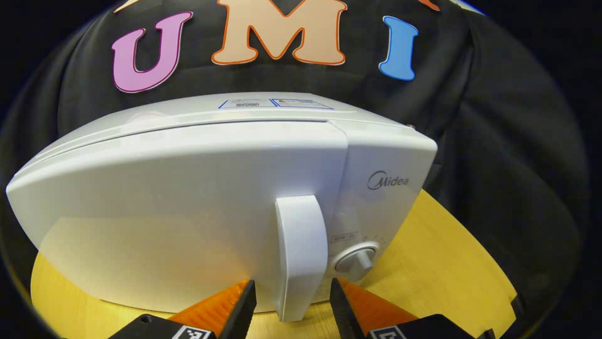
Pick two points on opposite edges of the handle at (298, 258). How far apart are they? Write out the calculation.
Actual span ≈ 2.2 cm
Endpoints: (280, 258), (328, 258)
Apparent span = 328 - 280 = 48 px
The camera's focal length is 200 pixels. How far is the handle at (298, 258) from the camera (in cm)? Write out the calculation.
Depth = focal length * actual span / apparent span = 200 * 2.2 / 48 = 9.2 cm
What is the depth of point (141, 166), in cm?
7.0
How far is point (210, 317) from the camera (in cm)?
8.2
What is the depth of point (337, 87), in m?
0.477
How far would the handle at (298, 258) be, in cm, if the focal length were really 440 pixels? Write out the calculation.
Depth = focal length * actual span / apparent span = 440 * 2.2 / 48 = 20.2 cm
